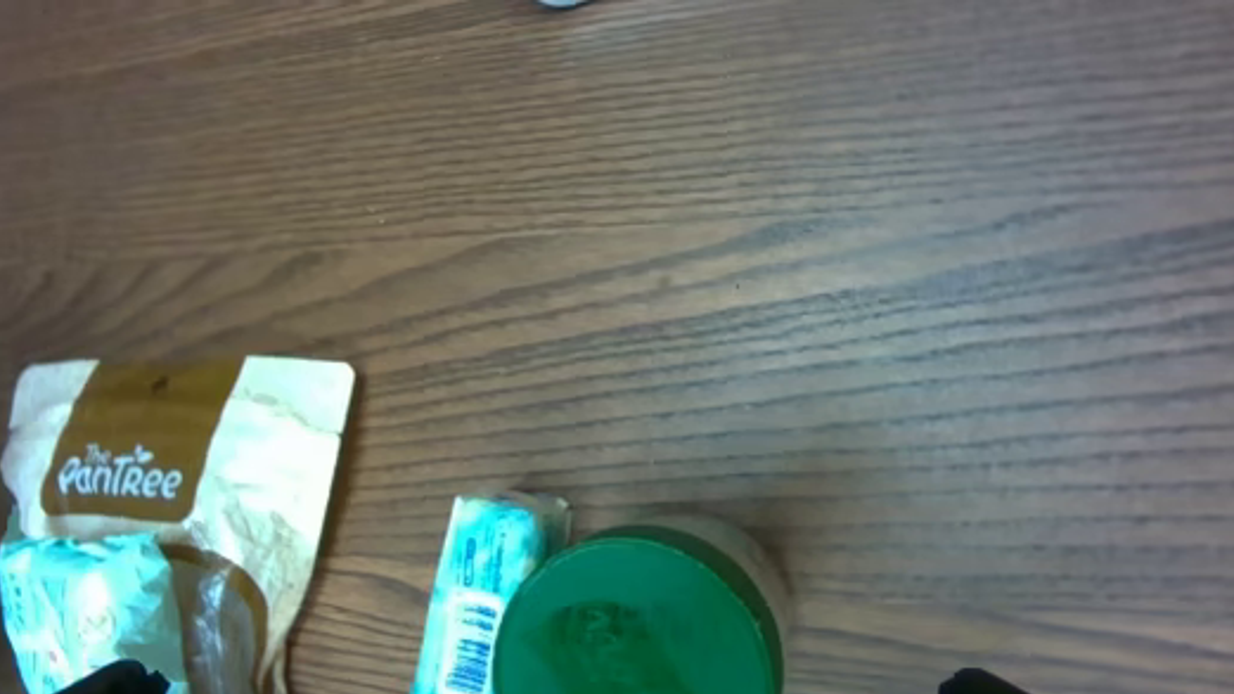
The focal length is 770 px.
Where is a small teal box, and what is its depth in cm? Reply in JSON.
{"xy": [477, 621], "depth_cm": 22.1}
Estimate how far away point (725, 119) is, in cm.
25.4
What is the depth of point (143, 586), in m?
0.234
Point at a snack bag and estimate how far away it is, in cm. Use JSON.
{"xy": [174, 512], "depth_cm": 26.4}
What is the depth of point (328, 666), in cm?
29.2
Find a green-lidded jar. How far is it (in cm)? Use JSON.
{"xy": [633, 676], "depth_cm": 17.2}
